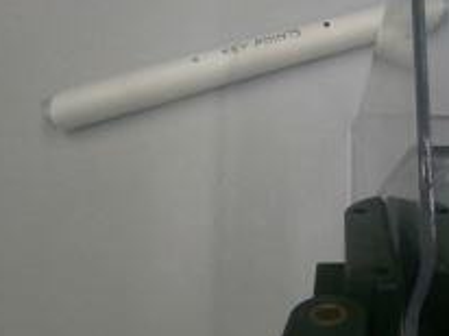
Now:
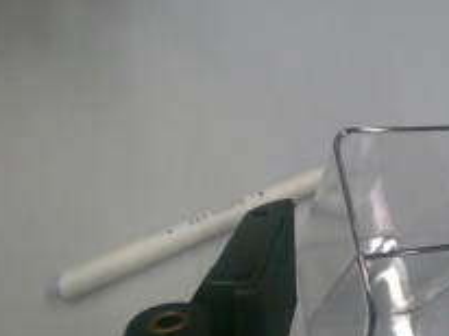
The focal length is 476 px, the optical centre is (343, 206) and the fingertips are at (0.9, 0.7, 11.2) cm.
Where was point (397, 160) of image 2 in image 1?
out of view
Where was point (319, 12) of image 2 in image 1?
out of view
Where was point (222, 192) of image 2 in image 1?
[271, 18]
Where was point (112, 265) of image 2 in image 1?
[120, 97]
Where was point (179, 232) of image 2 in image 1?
[209, 62]
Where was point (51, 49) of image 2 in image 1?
out of view
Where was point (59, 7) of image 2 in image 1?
out of view
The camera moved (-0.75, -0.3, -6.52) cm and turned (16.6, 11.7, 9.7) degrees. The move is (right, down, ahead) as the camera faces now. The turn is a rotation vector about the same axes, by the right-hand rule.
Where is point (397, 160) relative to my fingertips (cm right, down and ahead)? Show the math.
Same point in image 1: out of view, so can't triangulate
Estimated depth ≈ 18.3 cm
Right of the camera = (x - centre x) × depth / focal length = (397 - 343) × 18.3 / 476 = 2.1 cm
Down from the camera = (y - centre y) × depth / focal length = (160 - 206) × 18.3 / 476 = -1.8 cm
From the fingertips = (right, down, depth) - fingertips = (2.1, -1.8, 18.3) - (0.9, 0.7, 11.2) = (1.2, -2.5, 7.1) cm
If I closed now, would that point be between the fingertips? no
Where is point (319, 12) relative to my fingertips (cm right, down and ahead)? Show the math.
Same point in image 1: out of view, so can't triangulate
Estimated depth ≈ 32.5 cm
Right of the camera ≈ -1.7 cm
Down from the camera ≈ -13.4 cm
From the fingertips = (right, down, depth) - fingertips = (-1.7, -13.4, 32.5) - (0.9, 0.7, 11.2) = (-2.6, -14.1, 21.3) cm
If I closed now, would that point be between the fingertips? no
